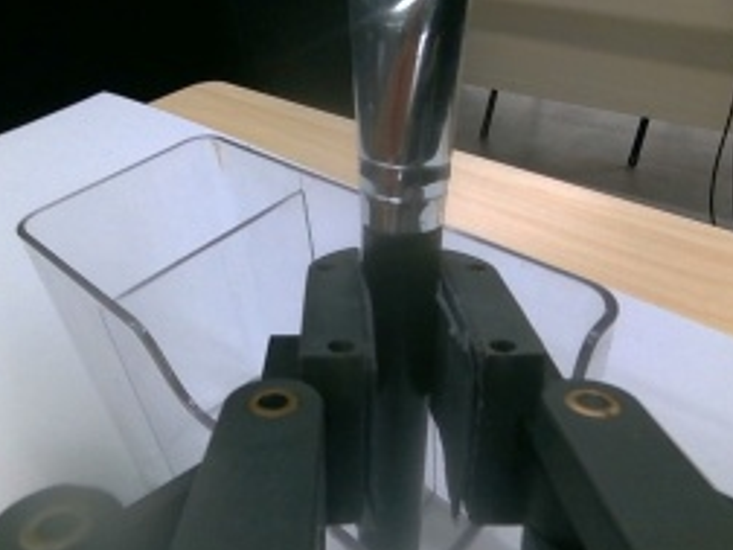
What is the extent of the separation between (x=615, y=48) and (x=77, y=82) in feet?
3.28

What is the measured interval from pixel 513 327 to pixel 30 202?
367 mm

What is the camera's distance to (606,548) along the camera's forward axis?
0.05 metres

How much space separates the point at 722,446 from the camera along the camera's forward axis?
0.20 meters

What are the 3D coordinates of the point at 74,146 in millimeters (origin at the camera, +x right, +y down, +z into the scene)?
(-203, -89, 427)

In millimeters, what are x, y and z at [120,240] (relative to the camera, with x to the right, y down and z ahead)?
(-67, -10, 170)

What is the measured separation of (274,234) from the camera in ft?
0.52

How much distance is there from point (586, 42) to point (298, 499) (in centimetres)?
140.0

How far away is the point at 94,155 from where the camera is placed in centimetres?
41.2

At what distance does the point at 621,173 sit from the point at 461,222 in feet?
4.54

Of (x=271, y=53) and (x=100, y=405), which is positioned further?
(x=271, y=53)

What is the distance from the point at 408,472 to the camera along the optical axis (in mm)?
99

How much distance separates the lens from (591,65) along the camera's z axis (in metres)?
1.30

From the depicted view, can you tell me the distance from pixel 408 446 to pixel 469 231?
0.26m

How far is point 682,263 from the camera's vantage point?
1.008ft

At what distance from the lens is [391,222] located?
0.270 ft

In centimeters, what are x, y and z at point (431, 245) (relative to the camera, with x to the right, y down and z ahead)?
(0.9, -0.4, 8.6)

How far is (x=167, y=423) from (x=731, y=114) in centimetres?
129.5

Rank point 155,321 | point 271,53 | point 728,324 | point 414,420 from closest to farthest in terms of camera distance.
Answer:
point 414,420
point 155,321
point 728,324
point 271,53

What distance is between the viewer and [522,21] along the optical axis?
52.97 inches

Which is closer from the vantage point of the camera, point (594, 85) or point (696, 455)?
point (696, 455)

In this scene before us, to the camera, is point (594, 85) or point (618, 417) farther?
point (594, 85)

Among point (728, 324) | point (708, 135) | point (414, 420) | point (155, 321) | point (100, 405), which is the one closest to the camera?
point (414, 420)
